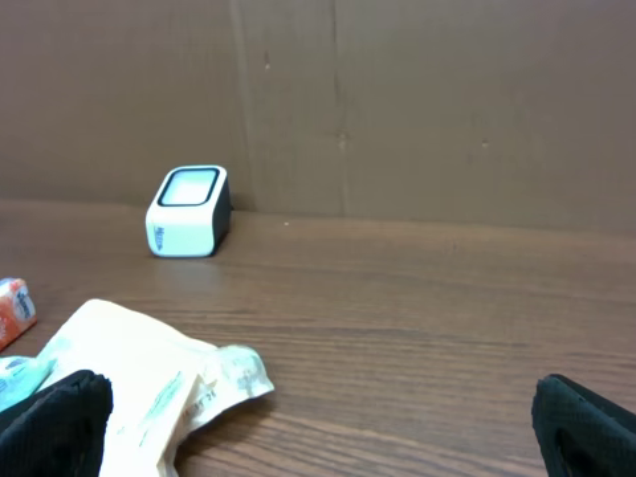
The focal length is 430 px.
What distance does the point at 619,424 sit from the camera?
6.9cm

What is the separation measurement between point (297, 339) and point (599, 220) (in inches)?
17.01

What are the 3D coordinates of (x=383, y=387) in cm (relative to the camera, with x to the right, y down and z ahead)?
(5.2, 11.8, 34.0)

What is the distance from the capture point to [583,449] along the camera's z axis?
0.255 ft

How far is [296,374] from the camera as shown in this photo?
0.362m

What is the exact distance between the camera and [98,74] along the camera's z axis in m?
0.701

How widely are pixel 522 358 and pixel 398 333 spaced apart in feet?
0.354

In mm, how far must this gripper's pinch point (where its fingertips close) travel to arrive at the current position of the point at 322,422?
242

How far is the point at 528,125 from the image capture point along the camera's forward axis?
529 millimetres

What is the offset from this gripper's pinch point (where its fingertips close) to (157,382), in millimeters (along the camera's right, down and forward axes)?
(-118, 69, 218)

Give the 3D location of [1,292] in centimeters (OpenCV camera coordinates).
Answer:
(-30.0, 5.1, 41.4)

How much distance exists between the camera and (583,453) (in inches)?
3.08

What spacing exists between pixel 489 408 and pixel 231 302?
0.902ft

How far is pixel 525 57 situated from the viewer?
0.499 meters

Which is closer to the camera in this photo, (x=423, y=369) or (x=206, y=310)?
(x=423, y=369)

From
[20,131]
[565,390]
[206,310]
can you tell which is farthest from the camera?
[20,131]

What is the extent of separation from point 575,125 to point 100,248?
0.651 meters

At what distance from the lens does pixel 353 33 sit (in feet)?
1.796

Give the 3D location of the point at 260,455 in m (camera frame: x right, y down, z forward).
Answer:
(-0.039, 0.148, 0.295)

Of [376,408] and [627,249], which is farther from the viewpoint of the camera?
[627,249]

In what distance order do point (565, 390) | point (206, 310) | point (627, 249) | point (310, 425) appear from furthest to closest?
1. point (627, 249)
2. point (206, 310)
3. point (310, 425)
4. point (565, 390)

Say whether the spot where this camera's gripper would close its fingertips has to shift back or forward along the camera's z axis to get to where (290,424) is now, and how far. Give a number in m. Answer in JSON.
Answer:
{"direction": "forward", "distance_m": 0.221}

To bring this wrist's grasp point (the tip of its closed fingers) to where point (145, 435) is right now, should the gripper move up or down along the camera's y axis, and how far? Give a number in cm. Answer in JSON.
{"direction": "down", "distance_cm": 8.7}

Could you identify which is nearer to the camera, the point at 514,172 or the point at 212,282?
the point at 212,282

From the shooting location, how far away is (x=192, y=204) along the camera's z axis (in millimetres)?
561

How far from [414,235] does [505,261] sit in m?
0.128

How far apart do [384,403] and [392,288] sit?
0.163m
